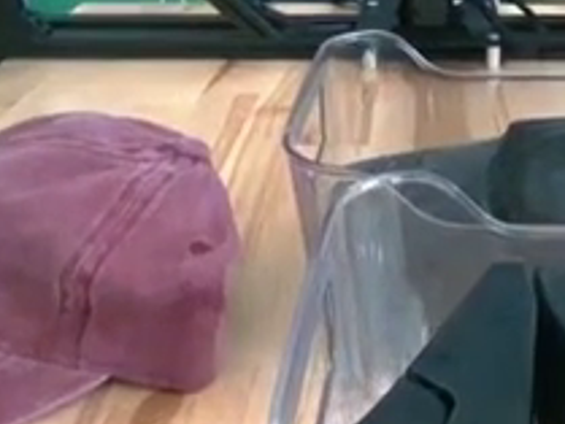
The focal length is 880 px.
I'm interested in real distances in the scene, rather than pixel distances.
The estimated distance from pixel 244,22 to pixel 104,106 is 152 mm.
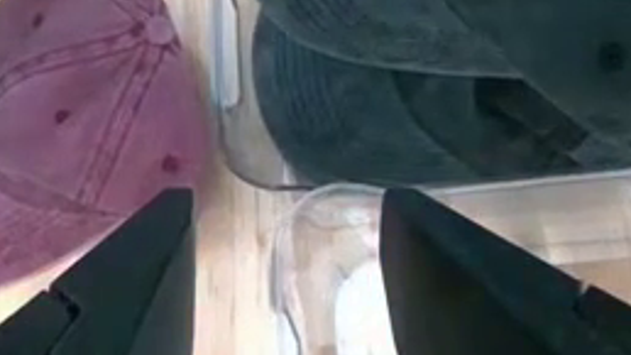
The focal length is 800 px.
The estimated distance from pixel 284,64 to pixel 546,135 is 139 mm.
